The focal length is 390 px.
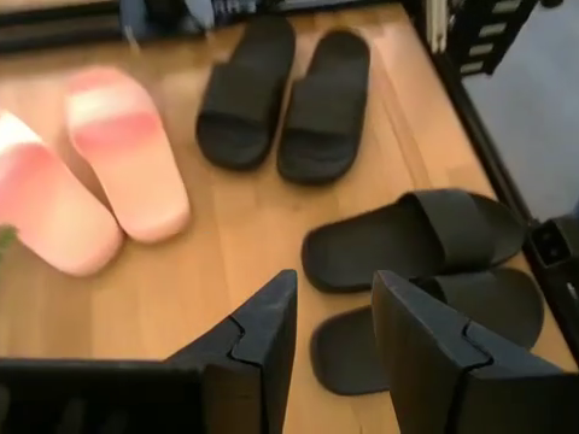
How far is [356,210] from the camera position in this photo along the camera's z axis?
1.527 feet

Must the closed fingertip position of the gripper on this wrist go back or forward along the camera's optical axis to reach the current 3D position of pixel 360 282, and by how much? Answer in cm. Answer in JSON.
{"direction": "forward", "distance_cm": 28.7}

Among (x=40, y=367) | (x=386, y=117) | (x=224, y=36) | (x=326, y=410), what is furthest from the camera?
(x=224, y=36)

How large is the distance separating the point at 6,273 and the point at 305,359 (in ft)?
1.096

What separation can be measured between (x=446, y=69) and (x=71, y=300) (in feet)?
1.850

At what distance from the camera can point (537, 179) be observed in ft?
5.041

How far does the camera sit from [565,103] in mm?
1712

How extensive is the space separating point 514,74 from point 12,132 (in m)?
1.991

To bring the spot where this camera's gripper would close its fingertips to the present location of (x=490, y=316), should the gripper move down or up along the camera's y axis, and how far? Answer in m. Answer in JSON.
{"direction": "down", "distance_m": 0.071}

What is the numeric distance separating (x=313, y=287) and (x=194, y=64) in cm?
36.6

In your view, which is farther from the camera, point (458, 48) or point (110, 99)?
point (458, 48)

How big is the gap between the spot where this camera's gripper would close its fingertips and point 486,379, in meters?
0.058

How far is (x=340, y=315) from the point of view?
1.268 ft

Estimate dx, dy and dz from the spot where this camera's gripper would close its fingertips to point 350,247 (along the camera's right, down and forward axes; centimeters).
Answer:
(5.3, 1.3, 30.4)

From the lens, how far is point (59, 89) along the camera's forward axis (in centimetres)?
53.8

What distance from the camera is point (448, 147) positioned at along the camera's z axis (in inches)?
20.03

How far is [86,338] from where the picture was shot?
0.395 m

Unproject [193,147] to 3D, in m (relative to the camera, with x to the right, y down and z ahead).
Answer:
(-0.122, -0.088, 0.500)

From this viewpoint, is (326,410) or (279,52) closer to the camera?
(326,410)

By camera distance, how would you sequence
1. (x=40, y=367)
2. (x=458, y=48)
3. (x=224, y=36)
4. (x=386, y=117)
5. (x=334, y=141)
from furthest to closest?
1. (x=458, y=48)
2. (x=224, y=36)
3. (x=386, y=117)
4. (x=334, y=141)
5. (x=40, y=367)

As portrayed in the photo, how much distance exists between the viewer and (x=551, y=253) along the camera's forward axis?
39.5cm

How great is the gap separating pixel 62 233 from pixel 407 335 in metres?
0.430

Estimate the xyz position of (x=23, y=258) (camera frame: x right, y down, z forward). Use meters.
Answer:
(-0.292, 0.046, 0.430)

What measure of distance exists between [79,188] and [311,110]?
281 mm

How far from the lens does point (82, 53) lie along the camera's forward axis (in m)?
0.570

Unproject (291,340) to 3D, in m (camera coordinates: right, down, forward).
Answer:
(0.000, 0.030, 0.095)
